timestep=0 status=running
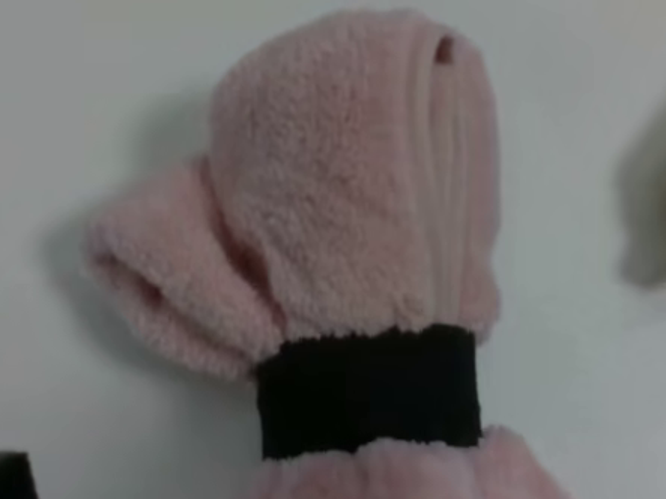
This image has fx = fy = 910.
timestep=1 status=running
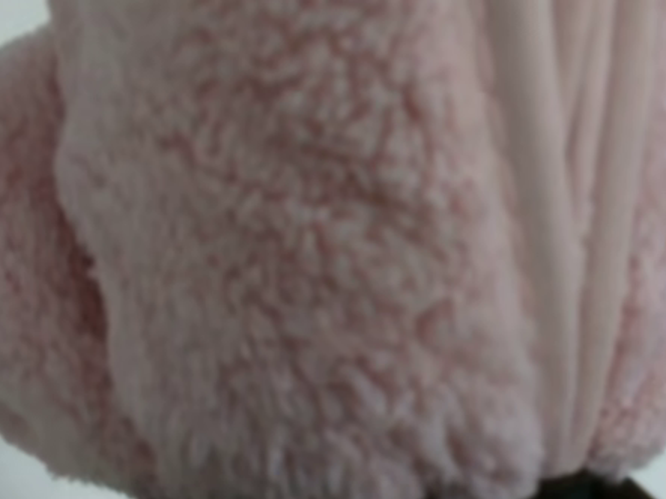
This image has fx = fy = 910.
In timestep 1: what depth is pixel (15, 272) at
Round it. 0.09 m
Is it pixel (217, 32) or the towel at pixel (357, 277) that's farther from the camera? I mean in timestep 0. pixel (217, 32)
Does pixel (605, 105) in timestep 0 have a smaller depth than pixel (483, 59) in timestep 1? nope
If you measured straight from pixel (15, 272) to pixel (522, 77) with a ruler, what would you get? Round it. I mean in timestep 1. 0.05 m
